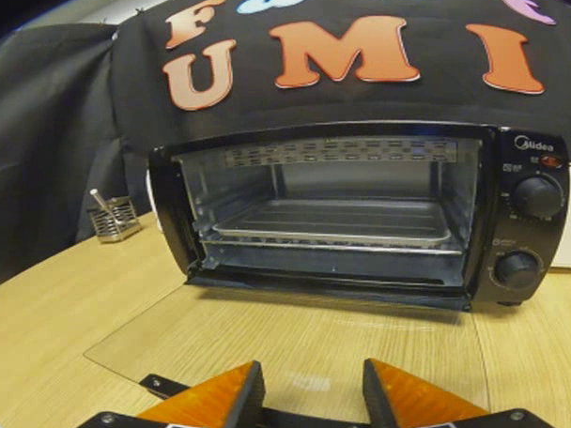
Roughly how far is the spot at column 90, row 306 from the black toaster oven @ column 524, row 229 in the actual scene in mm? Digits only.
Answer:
462
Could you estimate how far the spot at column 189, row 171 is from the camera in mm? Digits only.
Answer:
292
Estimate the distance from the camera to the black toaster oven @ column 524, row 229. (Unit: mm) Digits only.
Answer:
168
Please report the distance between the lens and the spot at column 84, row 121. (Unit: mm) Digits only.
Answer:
906
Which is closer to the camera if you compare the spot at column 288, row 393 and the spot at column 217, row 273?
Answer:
spot at column 288, row 393
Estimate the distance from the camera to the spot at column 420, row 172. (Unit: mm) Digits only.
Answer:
378
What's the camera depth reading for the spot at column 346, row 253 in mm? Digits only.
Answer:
266
